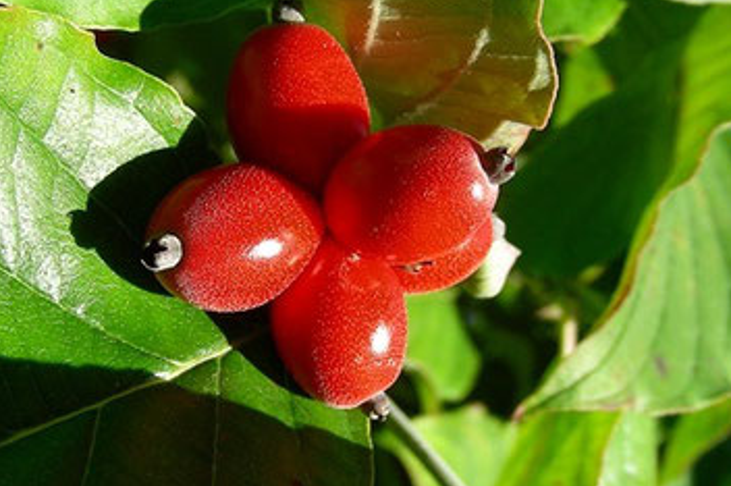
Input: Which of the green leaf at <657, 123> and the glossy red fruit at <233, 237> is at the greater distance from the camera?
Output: green leaf
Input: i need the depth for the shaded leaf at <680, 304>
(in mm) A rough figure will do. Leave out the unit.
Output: 145
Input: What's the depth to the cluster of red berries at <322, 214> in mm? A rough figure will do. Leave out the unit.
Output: 108
